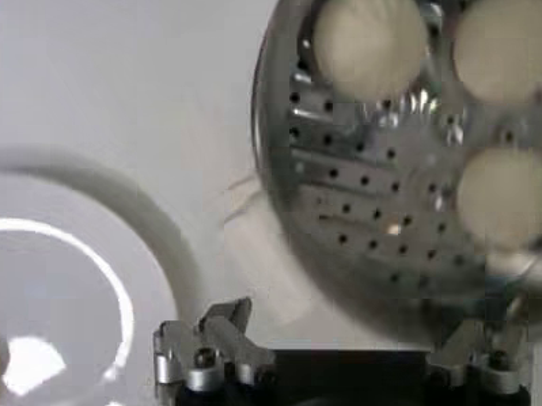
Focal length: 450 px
farthest of pixel (x=205, y=359) and pixel (x=61, y=152)	pixel (x=61, y=152)
closest to lens, pixel (x=213, y=391) or pixel (x=112, y=71)	pixel (x=213, y=391)
estimated 3D distance, pixel (x=205, y=359) to pixel (x=213, y=391)	1 centimeter
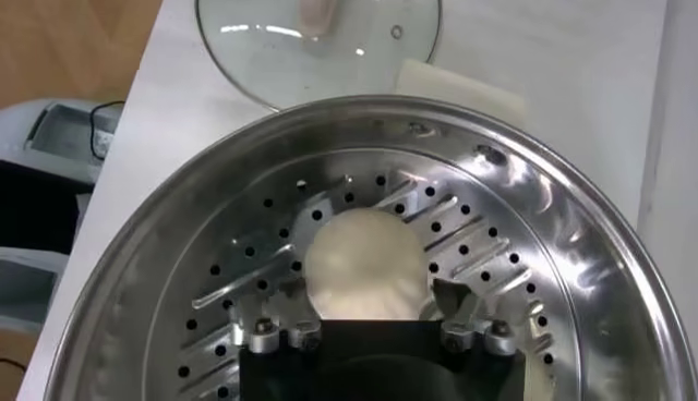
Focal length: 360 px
farthest of pixel (x=369, y=58) and pixel (x=274, y=150)	pixel (x=369, y=58)
closest to lens, pixel (x=389, y=338) or pixel (x=508, y=71)	pixel (x=389, y=338)
estimated 3D distance, pixel (x=274, y=150) to pixel (x=200, y=303)	11 centimeters
